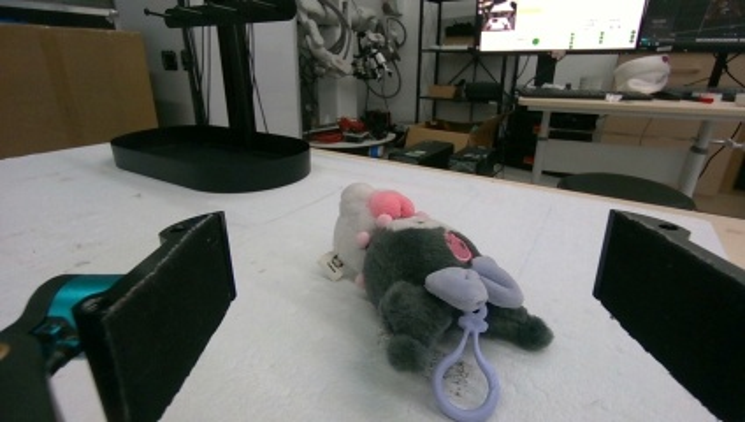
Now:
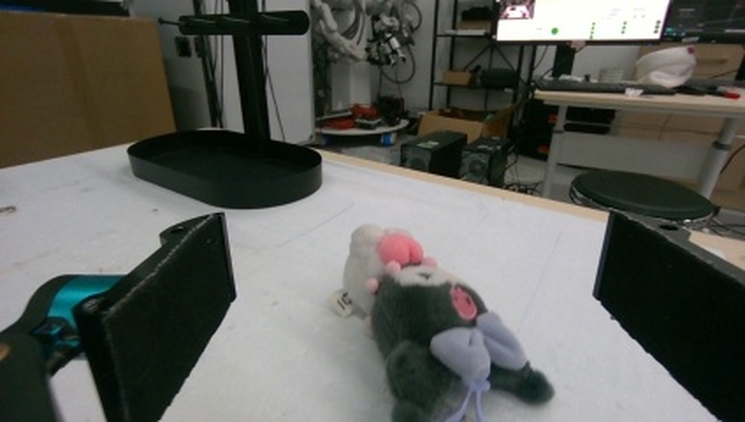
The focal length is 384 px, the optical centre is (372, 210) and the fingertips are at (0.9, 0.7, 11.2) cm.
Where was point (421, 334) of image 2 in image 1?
[415, 274]
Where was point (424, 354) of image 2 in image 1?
[419, 291]
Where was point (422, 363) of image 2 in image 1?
[417, 299]
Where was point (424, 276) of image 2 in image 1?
[417, 222]
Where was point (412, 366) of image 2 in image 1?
[406, 302]
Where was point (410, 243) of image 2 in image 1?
[401, 198]
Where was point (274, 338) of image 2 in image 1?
[262, 300]
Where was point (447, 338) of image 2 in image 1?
[442, 274]
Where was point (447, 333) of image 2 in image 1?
[442, 270]
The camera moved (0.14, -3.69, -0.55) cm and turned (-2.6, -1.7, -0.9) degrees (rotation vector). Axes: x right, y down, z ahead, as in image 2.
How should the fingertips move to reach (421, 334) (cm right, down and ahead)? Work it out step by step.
Match in image 1: (415, 274)
Lens distortion: small
Corrected for the turn = (415, 274) rotated by (2.6, 1.7, 0.9) degrees = (425, 257)
Shift in y = 257 - 334 = -77 px
Pixels from centre = 257 - 210 = 47 px
Depth = (focal length × move down - pixels from centre × move ahead) / shift = (384 × (-3.69) - 47 × (-0.55)) / (-77) = (-1416.96 - (-25.85)) / (-77) = -1391.11 / (-77) = 18.1 cm
Right of the camera = (x - centre x) × depth / focal length = (421 - 372) × 18.1 / 384 = 2.3 cm
Down from the camera = (y - centre y) × depth / focal length = (334 - 210) × 18.1 / 384 = 5.8 cm
Offset = (right, down, depth) - fingertips = (2.3, 5.8, 18.1) - (0.9, 0.7, 11.2) = (1.4, 5.1, 6.9) cm
Is that point where the fingertips would close? no
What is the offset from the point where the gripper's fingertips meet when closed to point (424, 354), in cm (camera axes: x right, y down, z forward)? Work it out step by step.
Match in image 1: (419, 291)
Lens distortion: small
Corrected for the turn = (419, 291) rotated by (2.6, 1.7, 0.9) degrees = (429, 274)
Shift in y = 274 - 354 = -80 px
Pixels from centre = 274 - 210 = 64 px
Depth = (focal length × move down - pixels from centre × move ahead) / shift = (384 × (-3.69) - 64 × (-0.55)) / (-80) = (-1416.96 - (-35.2)) / (-80) = -1381.76 / (-80) = 17.3 cm
Right of the camera = (x - centre x) × depth / focal length = (424 - 372) × 17.3 / 384 = 2.3 cm
Down from the camera = (y - centre y) × depth / focal length = (354 - 210) × 17.3 / 384 = 6.5 cm
Offset = (right, down, depth) - fingertips = (2.3, 6.5, 17.3) - (0.9, 0.7, 11.2) = (1.4, 5.8, 6.1) cm
Is that point where the fingertips would close? no
